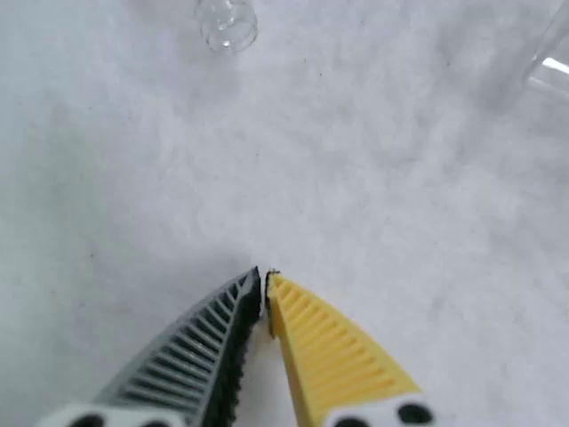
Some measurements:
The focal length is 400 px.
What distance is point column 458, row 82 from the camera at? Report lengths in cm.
14 cm
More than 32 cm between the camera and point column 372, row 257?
no
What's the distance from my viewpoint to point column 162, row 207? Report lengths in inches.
6 in
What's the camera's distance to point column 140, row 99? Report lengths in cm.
16 cm
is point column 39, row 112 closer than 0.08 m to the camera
no
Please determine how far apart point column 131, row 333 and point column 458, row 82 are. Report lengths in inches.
6 in
